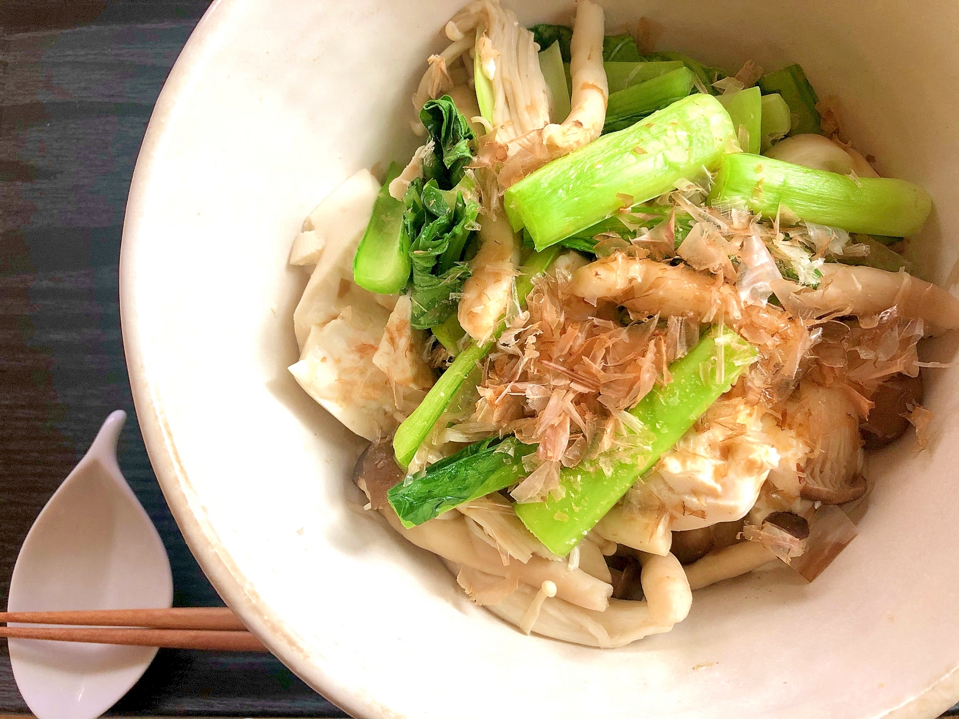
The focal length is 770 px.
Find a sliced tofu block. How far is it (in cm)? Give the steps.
Position in the image: (337, 254)
Opposite edges: (301, 348), (360, 169)
Span in the image = sqrt((360 - 301)^2 + (348 - 169)^2) = 188 px
Physical span ≈ 3.7 cm
Depth = focal length * physical span / span in the image = 770 * 3.7 / 188 = 15.2 cm
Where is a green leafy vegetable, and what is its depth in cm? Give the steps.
Position in the image: (661, 436)
Opposite edges: (541, 539), (742, 340)
Span in the image = sqrt((742 - 541)^2 + (539 - 340)^2) = 283 px
Physical span ≈ 5.0 cm
Depth = focal length * physical span / span in the image = 770 * 5.0 / 283 = 13.6 cm
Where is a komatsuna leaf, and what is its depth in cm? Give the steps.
Position in the image: (438, 246)
Opposite edges: (428, 327), (434, 179)
Span in the image = sqrt((434 - 428)^2 + (327 - 179)^2) = 148 px
Physical span ≈ 2.7 cm
Depth = focal length * physical span / span in the image = 770 * 2.7 / 148 = 14.0 cm
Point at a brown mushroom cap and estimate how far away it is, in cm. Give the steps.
Position in the image: (891, 410)
Opposite edges: (867, 448), (911, 376)
Span in the image = sqrt((911 - 867)^2 + (448 - 376)^2) = 84 px
Physical span ≈ 1.6 cm
Depth = focal length * physical span / span in the image = 770 * 1.6 / 84 = 14.7 cm
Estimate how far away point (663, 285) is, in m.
0.135
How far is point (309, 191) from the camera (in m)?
0.155
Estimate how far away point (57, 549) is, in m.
0.193
